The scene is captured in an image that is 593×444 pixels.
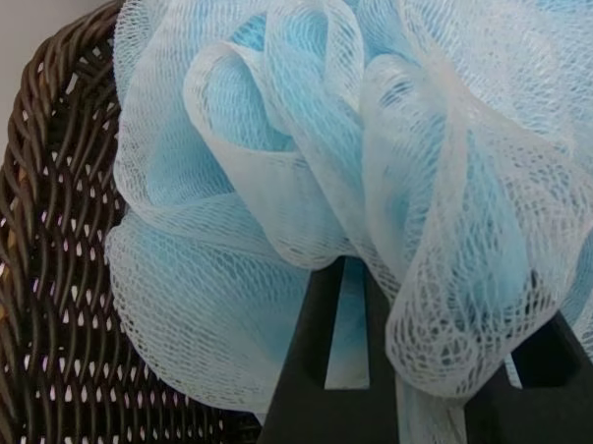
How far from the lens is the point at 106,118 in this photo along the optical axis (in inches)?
9.57

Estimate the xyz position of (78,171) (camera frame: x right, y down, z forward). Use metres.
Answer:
(-0.075, -0.018, 0.228)

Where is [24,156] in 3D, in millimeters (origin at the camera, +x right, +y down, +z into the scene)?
(-87, -21, 214)

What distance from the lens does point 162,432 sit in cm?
22.4

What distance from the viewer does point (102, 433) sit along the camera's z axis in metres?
0.203

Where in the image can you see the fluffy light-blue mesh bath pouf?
(389, 142)

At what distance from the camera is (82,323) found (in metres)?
0.212

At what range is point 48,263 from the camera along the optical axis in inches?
8.11

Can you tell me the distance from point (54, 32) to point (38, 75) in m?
0.036

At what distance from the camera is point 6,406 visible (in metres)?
0.179

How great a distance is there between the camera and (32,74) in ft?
0.749

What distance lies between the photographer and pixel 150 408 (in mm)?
223
